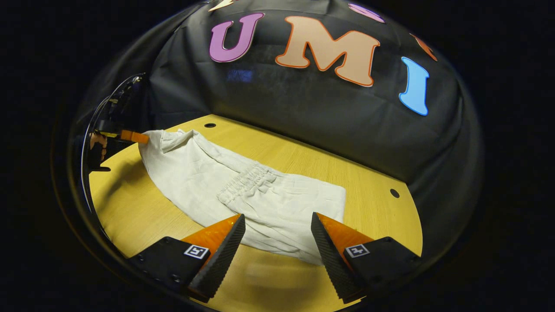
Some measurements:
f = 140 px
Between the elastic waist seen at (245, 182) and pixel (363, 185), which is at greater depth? Pixel (363, 185) lies farther out.
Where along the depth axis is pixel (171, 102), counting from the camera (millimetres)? I'd say 673 millimetres.
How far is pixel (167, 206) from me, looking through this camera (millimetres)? Approximately 207 millimetres.
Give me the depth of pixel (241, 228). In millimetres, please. Roughly 127 millimetres.
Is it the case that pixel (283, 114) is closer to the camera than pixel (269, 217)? No.
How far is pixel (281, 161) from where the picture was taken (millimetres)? I'd estimate 459 millimetres.
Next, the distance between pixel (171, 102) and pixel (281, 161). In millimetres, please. About 918 millimetres apart.
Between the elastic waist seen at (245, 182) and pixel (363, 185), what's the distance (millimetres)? I'd say 400 millimetres.
